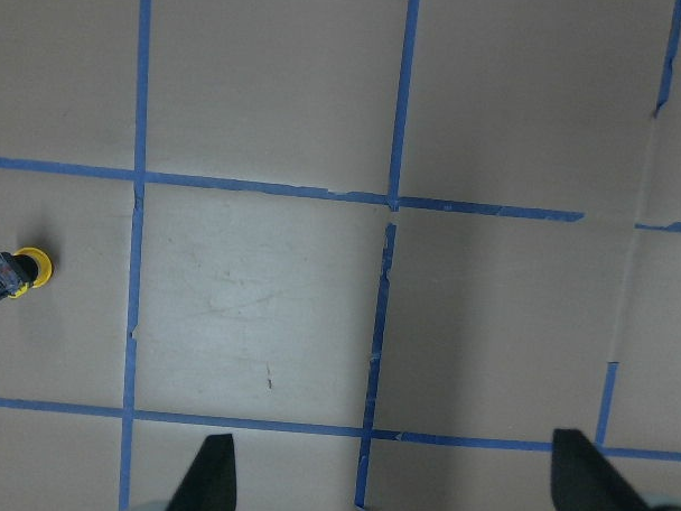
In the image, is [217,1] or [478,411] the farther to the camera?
[478,411]

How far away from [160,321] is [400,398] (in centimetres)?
25.0

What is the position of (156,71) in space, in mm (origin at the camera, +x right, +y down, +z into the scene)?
(-167, -167, 474)

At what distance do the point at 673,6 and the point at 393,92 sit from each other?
26.8cm

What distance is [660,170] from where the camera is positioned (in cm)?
49.1

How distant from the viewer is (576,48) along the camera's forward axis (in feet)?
1.550

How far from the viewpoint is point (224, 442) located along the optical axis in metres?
0.139

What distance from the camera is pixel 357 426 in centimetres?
53.1

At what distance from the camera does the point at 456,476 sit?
0.541 m

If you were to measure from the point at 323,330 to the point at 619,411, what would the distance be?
0.319 m

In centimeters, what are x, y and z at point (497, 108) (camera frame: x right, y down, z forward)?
(14.6, -13.7, 48.1)

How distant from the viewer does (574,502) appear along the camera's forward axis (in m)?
0.129

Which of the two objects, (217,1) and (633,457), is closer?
(217,1)

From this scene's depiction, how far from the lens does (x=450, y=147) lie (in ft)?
1.595

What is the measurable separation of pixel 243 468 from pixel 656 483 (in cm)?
43.7

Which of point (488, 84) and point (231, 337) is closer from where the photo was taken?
point (488, 84)

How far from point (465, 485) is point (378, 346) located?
0.179 metres

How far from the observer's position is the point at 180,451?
1.750 ft

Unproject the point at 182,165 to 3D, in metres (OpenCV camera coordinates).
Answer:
(-0.148, -0.084, 0.487)

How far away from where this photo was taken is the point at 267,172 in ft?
1.604

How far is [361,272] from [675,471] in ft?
1.309
